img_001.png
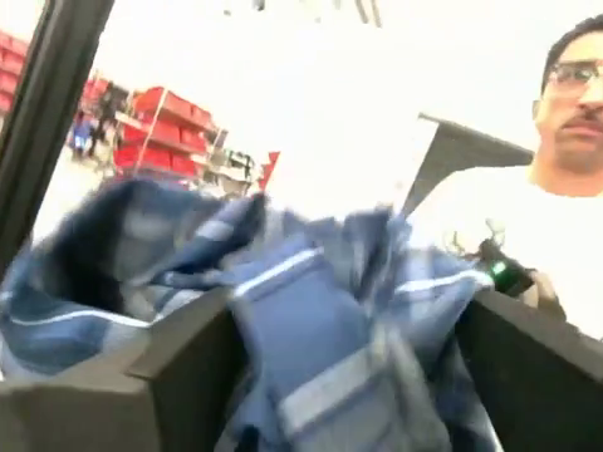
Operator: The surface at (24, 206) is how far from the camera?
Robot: Around 0.341 meters
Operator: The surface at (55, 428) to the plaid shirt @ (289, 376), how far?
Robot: Around 0.045 meters
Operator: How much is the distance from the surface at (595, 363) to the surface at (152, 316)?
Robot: Around 0.096 meters
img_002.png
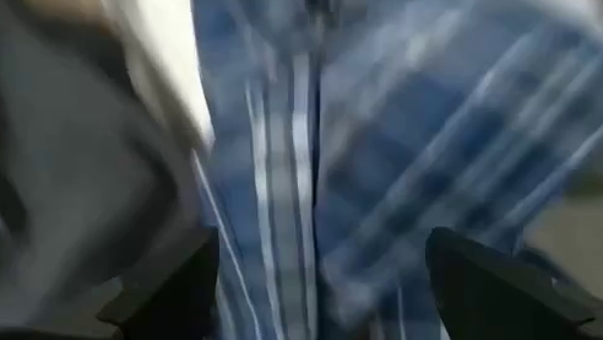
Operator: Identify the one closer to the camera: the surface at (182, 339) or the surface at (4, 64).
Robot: The surface at (182, 339)
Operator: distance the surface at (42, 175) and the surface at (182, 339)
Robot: Around 0.220 meters
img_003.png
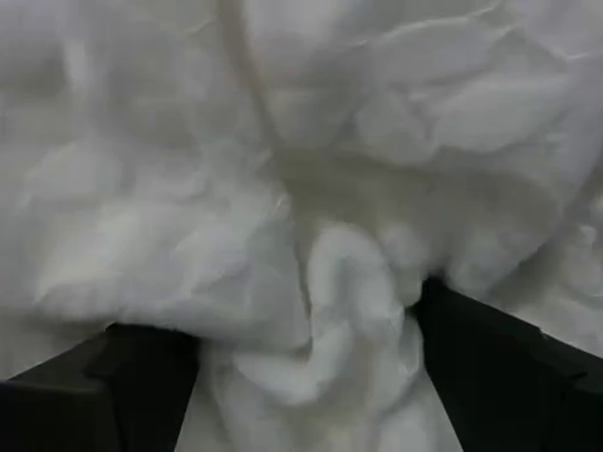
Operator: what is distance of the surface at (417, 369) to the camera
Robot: Around 0.095 meters
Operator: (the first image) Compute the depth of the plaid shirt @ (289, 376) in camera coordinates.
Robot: Around 0.079 meters
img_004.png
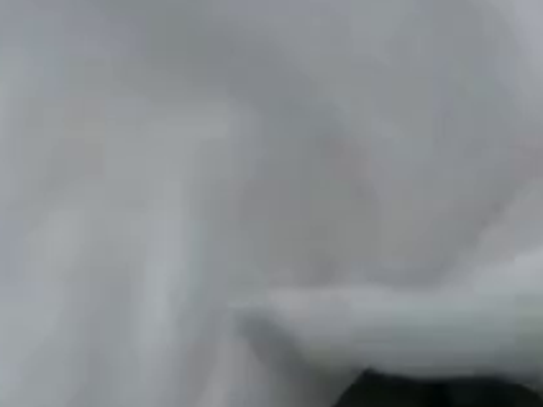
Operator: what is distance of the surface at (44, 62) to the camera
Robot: Around 0.156 meters
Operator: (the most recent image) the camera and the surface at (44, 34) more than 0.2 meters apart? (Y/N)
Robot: N
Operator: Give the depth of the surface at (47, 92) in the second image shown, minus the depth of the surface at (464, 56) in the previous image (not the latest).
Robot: 0.172 meters
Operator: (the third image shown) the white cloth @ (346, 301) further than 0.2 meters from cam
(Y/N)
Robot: N
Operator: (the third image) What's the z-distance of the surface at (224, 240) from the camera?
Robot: Around 0.079 meters
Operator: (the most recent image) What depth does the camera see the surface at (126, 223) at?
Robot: Around 0.146 meters
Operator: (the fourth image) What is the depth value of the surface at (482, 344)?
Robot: Around 0.098 meters
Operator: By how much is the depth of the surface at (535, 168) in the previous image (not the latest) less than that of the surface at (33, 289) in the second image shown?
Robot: 0.127 meters
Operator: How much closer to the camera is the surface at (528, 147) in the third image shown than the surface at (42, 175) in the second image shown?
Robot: 0.159 meters
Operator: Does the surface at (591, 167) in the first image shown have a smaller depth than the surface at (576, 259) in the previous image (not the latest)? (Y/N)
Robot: N
